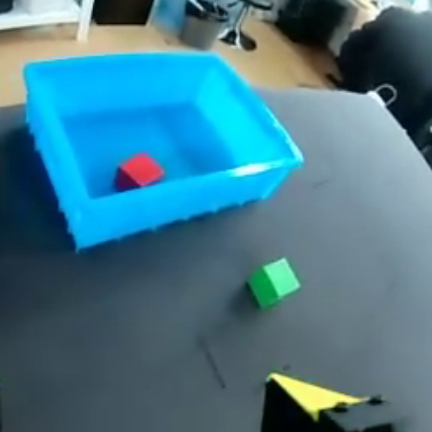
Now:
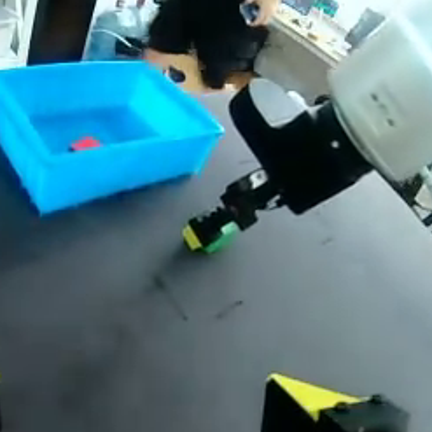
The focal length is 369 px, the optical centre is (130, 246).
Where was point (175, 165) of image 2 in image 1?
[241, 193]
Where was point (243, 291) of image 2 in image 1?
[291, 355]
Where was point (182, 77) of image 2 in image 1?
[253, 45]
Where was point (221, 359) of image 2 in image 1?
out of view
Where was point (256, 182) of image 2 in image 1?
moved
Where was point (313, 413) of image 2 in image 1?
on the gripper
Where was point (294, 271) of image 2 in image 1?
[349, 330]
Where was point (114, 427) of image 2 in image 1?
out of view
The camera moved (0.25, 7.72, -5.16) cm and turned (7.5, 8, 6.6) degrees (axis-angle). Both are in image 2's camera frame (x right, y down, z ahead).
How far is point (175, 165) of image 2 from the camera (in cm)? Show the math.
In image 1: (241, 193)
Lens distortion: too large to triangulate
Depth ≈ 40.8 cm
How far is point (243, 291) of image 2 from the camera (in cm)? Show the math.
In image 1: (291, 355)
Lens distortion: too large to triangulate
Depth ≈ 35.3 cm
